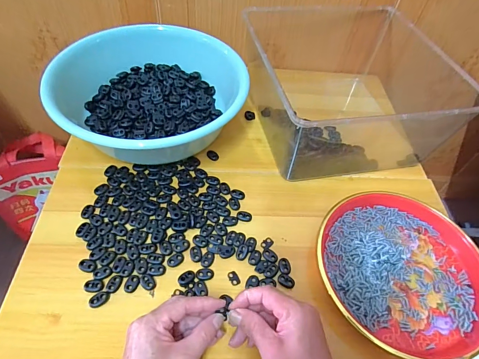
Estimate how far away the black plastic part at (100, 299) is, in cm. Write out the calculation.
Edges: (89, 306), (110, 293)
True size ≈ 2.8 cm
Size in pixels = √((110 - 89)² + (306 - 293)²) = 25 px
Focal length ≈ 320 px
Depth = focal length · true size / size in pixels = 320 · 2.8 / 25 = 35.8 cm
